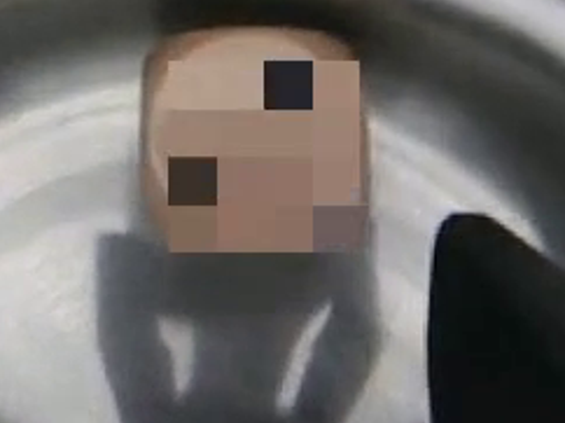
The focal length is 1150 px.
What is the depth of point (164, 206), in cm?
14.9
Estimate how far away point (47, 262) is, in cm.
17.6
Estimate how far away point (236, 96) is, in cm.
14.9
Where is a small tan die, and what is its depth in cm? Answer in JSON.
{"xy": [253, 111], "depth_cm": 14.8}
